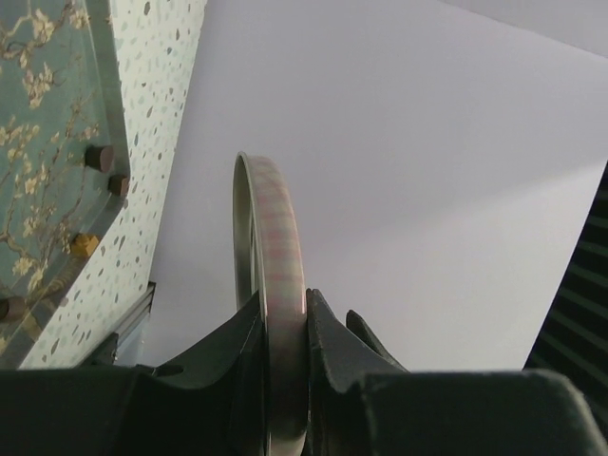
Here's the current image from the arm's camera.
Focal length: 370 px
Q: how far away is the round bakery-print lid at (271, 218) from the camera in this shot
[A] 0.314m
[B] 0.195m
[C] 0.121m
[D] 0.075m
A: [C]
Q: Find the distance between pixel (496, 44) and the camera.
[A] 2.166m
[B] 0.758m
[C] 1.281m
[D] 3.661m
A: [B]
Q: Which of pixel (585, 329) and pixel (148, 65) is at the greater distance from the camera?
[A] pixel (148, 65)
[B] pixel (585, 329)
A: [B]
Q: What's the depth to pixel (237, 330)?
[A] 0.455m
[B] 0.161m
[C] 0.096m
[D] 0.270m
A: [C]
